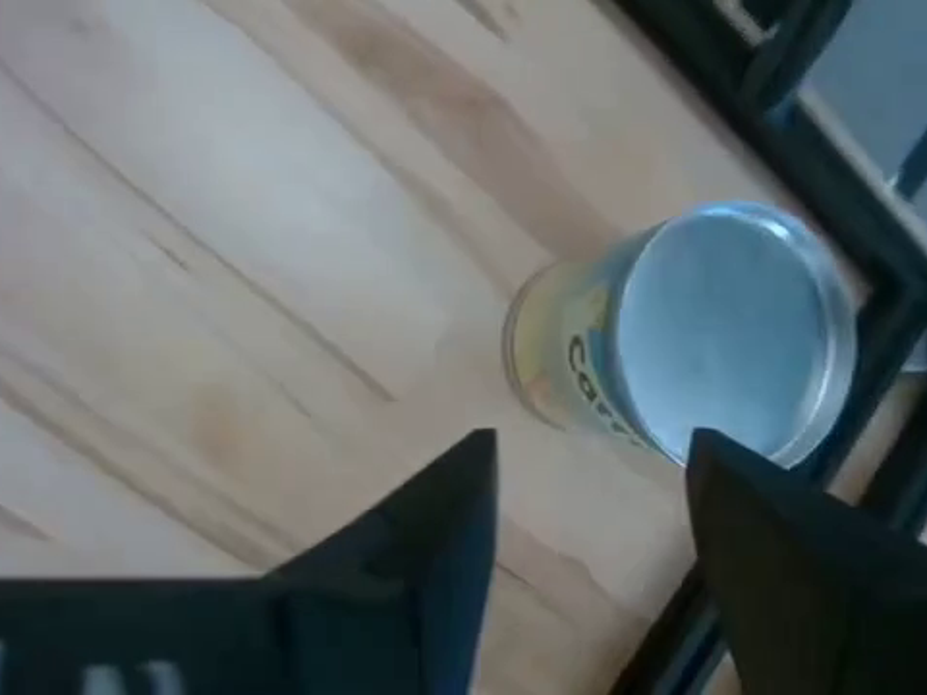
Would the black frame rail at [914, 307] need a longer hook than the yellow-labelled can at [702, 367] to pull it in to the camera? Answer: Yes.
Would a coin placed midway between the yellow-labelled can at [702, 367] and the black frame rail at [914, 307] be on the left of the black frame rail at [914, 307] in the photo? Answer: Yes.
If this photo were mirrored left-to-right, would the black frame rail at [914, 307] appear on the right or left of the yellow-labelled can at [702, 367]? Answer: Left.
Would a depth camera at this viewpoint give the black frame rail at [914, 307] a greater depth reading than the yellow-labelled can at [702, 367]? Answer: Yes.
